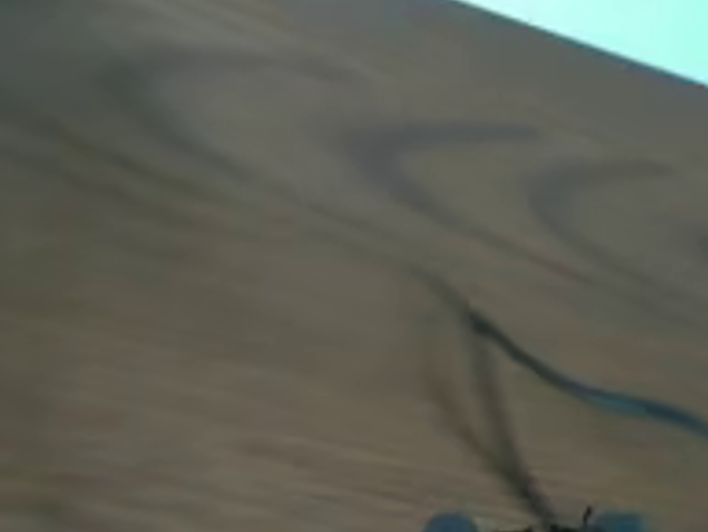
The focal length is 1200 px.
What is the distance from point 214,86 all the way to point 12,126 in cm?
8.8

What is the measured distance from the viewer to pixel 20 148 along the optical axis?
0.48 metres

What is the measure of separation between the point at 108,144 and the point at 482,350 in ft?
0.59

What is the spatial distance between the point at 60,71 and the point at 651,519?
1.045 feet

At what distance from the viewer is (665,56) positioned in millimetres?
641

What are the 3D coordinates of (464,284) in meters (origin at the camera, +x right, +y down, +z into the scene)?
(0.051, 0.008, 0.541)

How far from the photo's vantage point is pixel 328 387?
1.629 ft

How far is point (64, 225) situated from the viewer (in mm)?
478

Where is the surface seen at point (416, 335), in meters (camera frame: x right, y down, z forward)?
(0.028, 0.030, 0.521)

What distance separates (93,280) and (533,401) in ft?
0.64

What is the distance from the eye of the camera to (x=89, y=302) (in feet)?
1.54

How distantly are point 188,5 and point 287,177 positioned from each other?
0.300 feet

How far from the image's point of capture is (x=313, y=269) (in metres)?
0.51

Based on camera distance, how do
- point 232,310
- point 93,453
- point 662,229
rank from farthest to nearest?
point 662,229
point 232,310
point 93,453

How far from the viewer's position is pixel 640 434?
1.803 ft

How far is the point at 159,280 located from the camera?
48.5cm

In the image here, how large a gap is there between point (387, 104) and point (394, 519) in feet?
0.63

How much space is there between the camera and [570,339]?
1.815ft

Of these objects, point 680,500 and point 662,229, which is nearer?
point 680,500

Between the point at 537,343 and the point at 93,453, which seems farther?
the point at 537,343

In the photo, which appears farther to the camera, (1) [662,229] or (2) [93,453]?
(1) [662,229]

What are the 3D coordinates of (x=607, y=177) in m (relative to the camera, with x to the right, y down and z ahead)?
(0.131, -0.045, 0.603)

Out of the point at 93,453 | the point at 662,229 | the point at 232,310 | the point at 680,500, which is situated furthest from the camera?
the point at 662,229
